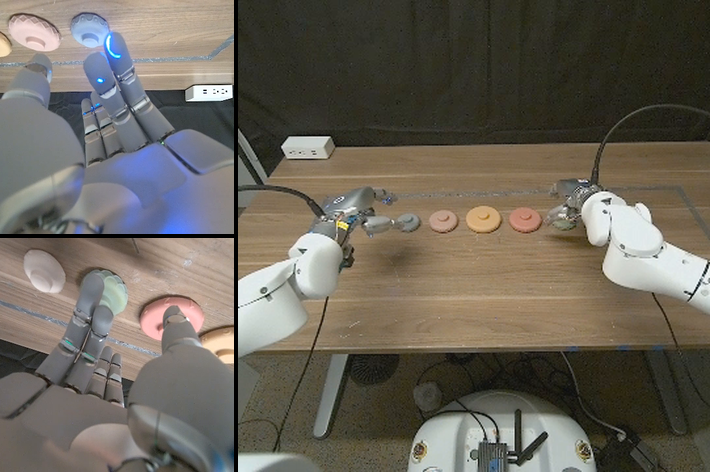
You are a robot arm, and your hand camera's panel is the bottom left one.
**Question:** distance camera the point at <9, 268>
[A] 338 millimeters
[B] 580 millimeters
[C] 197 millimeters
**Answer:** C

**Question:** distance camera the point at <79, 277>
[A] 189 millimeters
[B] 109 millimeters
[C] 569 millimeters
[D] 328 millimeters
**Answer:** A

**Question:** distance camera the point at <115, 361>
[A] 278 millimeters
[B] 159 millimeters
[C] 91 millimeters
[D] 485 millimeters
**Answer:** B

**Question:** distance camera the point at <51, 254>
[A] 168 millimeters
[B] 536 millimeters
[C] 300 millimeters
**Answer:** A

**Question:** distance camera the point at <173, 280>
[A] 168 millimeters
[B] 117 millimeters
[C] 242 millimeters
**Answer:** A

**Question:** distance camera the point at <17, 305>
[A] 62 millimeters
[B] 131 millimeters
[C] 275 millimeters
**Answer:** C

